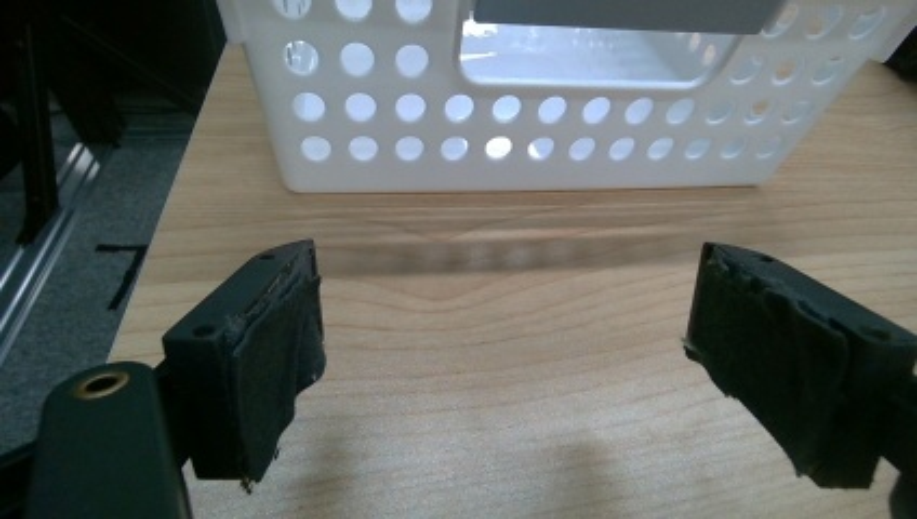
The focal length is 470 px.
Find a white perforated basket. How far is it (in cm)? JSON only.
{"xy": [520, 130], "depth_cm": 15.6}
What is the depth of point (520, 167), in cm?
16.9
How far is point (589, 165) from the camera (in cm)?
17.2
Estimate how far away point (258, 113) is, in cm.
19.9
